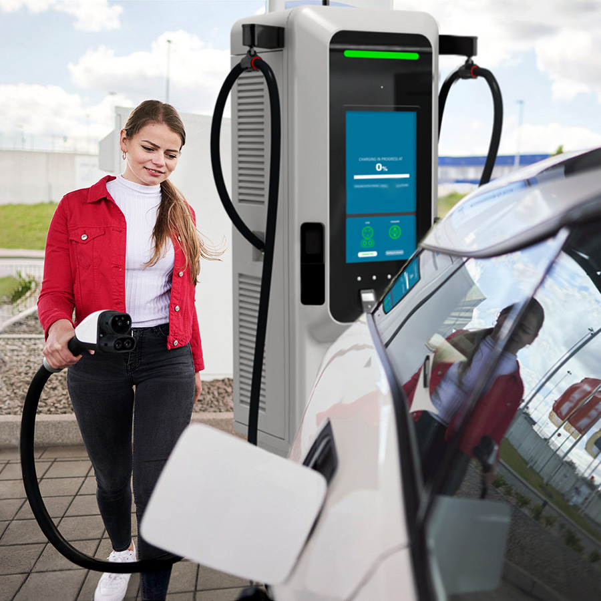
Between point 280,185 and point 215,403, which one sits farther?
point 215,403

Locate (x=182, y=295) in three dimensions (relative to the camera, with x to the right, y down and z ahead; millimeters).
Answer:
(-339, -14, 2006)

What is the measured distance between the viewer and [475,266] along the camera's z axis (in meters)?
1.06

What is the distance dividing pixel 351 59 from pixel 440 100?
21.9 inches

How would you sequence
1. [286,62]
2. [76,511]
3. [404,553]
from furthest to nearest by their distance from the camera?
[76,511]
[286,62]
[404,553]

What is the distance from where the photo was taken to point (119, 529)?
2.19 metres

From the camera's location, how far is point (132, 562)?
1.90 meters

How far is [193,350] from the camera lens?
2193 millimetres

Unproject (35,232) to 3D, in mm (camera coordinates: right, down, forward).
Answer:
(-1814, -468, 4766)

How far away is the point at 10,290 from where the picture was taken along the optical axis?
469 centimetres

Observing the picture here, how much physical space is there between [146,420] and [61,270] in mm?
488

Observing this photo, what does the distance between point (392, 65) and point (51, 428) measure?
2467mm

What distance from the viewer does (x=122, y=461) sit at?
81.3 inches

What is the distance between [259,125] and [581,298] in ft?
4.99

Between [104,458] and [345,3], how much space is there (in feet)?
6.36

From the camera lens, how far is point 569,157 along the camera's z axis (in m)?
0.86

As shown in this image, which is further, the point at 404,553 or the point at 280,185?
the point at 280,185

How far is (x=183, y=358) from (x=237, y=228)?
0.73 m

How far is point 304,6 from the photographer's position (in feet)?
7.74

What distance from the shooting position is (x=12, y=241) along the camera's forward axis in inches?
187

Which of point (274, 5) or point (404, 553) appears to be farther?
point (274, 5)

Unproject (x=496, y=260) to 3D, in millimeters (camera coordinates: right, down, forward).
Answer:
(283, -57, 1008)

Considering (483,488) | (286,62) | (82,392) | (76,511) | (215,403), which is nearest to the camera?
(483,488)
